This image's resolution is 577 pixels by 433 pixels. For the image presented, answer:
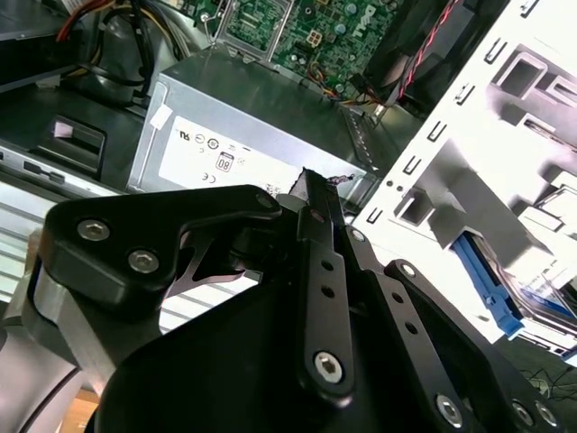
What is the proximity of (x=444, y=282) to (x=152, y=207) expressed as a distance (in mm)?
459

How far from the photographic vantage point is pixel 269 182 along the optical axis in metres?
0.223

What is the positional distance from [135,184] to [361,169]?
0.142 meters

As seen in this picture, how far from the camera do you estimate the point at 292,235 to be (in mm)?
111

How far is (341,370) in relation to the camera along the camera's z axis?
0.206ft

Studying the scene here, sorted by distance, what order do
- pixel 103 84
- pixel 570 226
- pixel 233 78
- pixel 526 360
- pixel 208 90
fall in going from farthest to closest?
pixel 526 360 → pixel 570 226 → pixel 103 84 → pixel 233 78 → pixel 208 90

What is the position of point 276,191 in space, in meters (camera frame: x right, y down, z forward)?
(-0.007, -0.014, 0.227)

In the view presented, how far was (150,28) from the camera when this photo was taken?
30.7cm

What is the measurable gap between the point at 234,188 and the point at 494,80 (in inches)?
11.27

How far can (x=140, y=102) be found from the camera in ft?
1.144

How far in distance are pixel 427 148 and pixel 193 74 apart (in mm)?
143

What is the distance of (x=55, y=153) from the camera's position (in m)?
0.217

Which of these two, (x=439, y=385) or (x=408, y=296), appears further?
(x=408, y=296)

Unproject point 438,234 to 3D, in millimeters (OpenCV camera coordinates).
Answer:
(171, 22, 401)

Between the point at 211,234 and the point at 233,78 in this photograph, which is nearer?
the point at 211,234

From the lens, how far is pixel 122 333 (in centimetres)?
6.7

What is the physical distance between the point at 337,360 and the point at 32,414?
1.453 ft

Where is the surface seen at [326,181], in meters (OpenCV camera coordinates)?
(0.017, -0.014, 0.157)

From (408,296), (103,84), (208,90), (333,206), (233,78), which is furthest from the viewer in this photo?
(103,84)

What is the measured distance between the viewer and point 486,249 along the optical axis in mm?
356

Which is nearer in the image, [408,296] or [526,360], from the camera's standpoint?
[408,296]

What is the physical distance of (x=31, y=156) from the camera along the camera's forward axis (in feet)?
0.696
